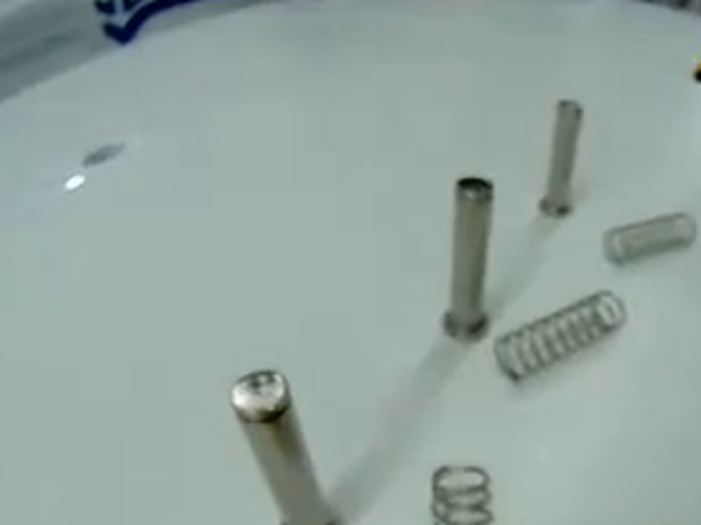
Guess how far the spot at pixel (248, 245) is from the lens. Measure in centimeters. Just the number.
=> 25.5
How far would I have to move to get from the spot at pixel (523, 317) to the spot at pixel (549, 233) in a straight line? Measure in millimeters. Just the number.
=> 65
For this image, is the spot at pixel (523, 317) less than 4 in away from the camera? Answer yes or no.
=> no
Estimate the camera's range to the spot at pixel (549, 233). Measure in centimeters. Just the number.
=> 24.3
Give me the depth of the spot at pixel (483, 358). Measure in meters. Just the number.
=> 0.180
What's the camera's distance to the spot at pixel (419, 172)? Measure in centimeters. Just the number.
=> 30.4
